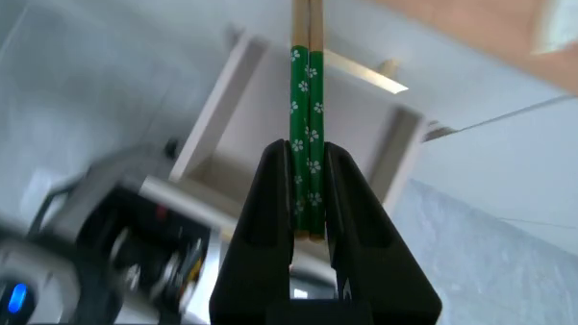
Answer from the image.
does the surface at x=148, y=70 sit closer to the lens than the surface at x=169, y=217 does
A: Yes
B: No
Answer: B: No
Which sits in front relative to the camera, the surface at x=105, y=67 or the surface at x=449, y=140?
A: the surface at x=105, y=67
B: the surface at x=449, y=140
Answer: B: the surface at x=449, y=140
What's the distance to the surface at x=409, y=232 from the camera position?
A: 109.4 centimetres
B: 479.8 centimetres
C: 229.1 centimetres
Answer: A: 109.4 centimetres
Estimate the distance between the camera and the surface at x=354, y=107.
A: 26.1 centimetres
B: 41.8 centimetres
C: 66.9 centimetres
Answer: C: 66.9 centimetres
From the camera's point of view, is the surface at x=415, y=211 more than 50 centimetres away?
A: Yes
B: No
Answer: A: Yes
